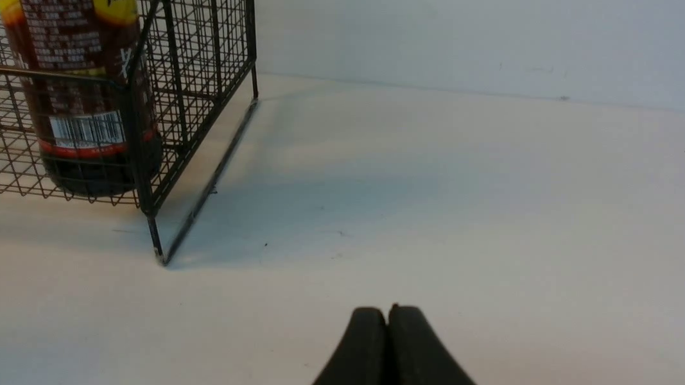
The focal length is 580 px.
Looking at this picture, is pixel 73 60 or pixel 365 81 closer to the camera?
pixel 73 60

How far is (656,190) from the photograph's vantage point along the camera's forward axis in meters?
0.424

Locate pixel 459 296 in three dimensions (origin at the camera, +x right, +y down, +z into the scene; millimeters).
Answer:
(67, 59, 329)

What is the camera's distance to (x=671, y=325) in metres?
0.313

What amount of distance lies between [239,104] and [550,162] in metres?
0.271

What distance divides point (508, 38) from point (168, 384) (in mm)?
408

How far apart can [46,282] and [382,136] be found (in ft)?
0.874

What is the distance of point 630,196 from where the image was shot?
41.6cm

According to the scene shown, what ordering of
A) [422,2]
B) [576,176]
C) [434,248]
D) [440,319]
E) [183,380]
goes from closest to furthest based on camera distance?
1. [183,380]
2. [440,319]
3. [434,248]
4. [576,176]
5. [422,2]

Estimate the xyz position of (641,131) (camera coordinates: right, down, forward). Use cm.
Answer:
(26.1, -5.3, 50.0)

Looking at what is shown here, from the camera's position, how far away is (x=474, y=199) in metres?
0.409

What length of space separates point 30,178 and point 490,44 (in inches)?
15.35

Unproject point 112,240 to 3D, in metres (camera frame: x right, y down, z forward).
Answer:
(-0.141, 0.030, 0.367)

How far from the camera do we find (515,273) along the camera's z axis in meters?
0.346

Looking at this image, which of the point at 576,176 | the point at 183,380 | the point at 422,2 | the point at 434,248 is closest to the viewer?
the point at 183,380

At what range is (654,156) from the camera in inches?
18.34

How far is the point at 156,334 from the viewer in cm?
30.4

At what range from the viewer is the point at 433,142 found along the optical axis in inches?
18.76

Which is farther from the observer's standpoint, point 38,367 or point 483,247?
point 483,247

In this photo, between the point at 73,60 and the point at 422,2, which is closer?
the point at 73,60

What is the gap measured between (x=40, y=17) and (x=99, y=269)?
5.69 inches

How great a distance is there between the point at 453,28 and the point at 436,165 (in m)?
0.153

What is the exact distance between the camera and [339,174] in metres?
0.434
